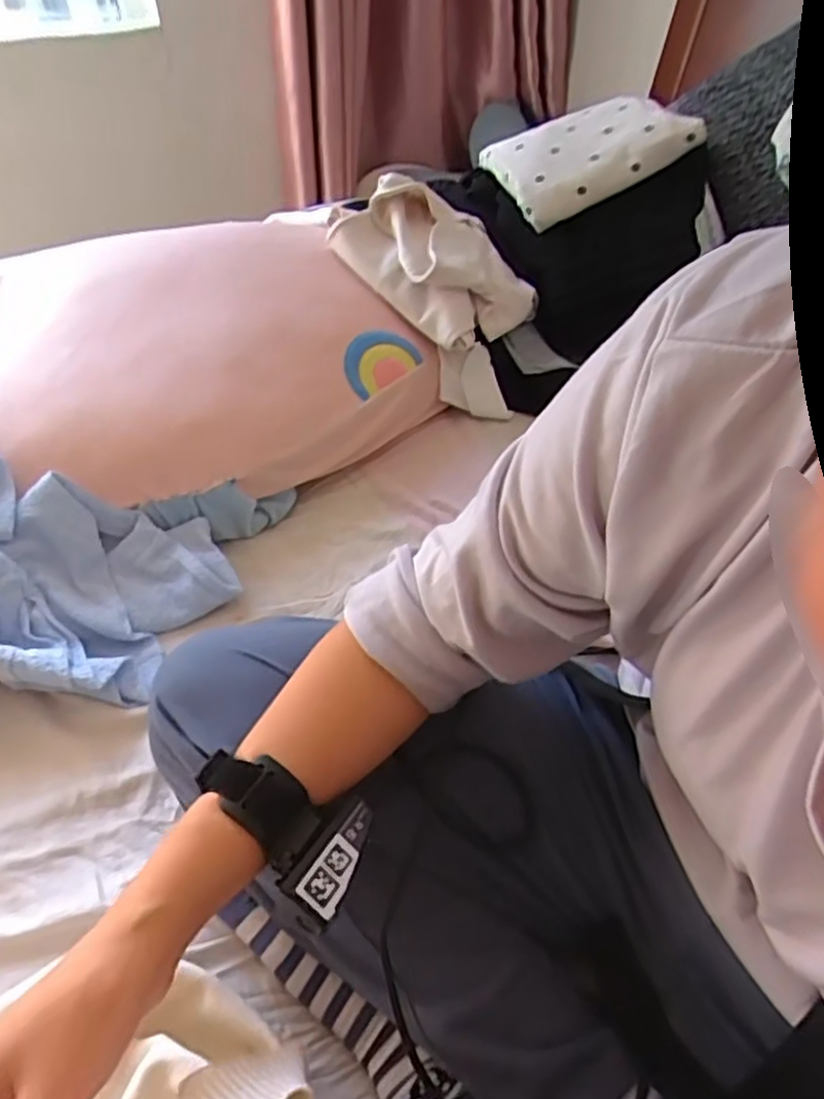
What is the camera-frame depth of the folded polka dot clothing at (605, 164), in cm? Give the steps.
Opposite edges: (520, 211), (701, 119)
Real size parallel to the image plane ≈ 24.6 cm
Size in the image = √((701 - 520)² + (211 - 119)²) = 203 px
Focal length ≈ 710 px
Depth = focal length × real size / size in the image = 710 × 24.6 / 203 = 86.0 cm
